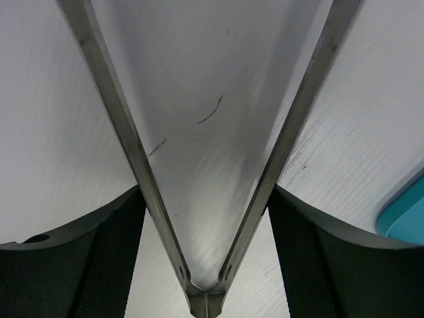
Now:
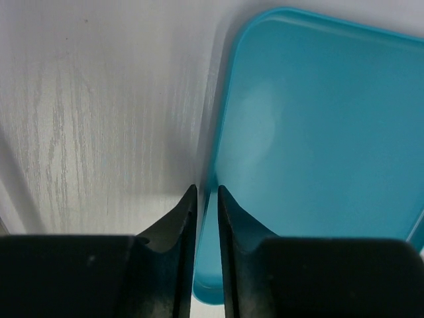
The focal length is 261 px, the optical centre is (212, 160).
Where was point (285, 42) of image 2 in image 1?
out of view
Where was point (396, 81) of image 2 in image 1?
out of view
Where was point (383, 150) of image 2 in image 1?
out of view
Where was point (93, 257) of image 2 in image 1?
on the gripper
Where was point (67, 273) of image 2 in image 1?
on the gripper
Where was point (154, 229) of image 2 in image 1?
on the gripper
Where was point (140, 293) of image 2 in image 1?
on the gripper
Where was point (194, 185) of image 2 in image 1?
moved
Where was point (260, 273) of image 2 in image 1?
on the gripper
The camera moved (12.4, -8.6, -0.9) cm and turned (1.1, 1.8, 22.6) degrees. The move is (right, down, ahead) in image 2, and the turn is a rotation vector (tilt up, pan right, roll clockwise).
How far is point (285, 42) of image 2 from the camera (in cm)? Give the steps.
Match in image 1: out of view, so can't triangulate
Estimated depth: about 12.6 cm
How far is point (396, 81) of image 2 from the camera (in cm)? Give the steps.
Match in image 1: out of view, so can't triangulate
Estimated depth: about 15.0 cm
